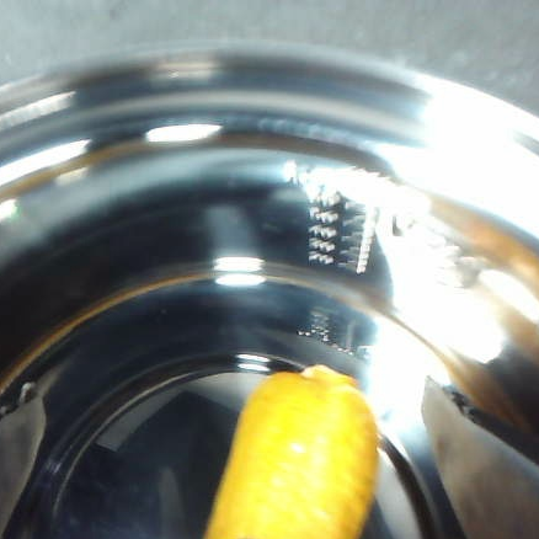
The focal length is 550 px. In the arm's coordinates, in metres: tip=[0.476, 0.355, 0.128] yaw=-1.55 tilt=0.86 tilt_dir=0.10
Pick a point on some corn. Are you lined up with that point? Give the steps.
Corn: pixel (292, 473)
Going straight down, the gripper lands at: (242, 423)
Gap right in the image ≈ 0.013 m
Gap up in the image ≈ -0.014 m
Image right, in the arm's axes = (cos(yaw), sin(yaw)) = (cos(-1.55), sin(-1.55)) = (0.021, -1.000)
Image up, in the arm's axes = (-sin(yaw), cos(yaw)) = (1.000, 0.021)
Move = gap right × image right + gap up × image up = 0.013 × (0.021, -1.000) + (-0.014) × (1.000, 0.021) = (-0.014, -0.013) m
New position = tip + move = (0.476, 0.355) + (-0.014, -0.013) = (0.462, 0.342) m
Distance to move = √((-0.014)² + (-0.013)²) = 0.019 m
Lined up (within 0.02 m)? 0.019 < 0.02, so yes
